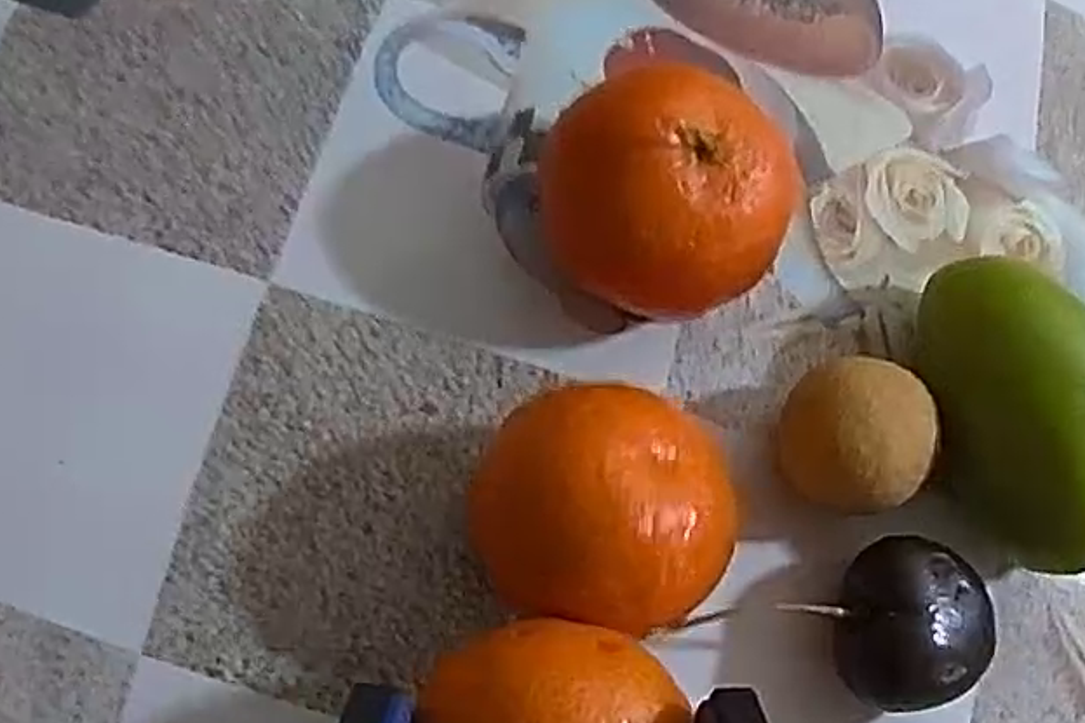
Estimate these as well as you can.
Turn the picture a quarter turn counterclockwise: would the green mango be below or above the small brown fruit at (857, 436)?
above
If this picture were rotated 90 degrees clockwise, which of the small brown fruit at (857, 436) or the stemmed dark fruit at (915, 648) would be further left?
the stemmed dark fruit
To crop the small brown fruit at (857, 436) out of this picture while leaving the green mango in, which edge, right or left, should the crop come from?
left
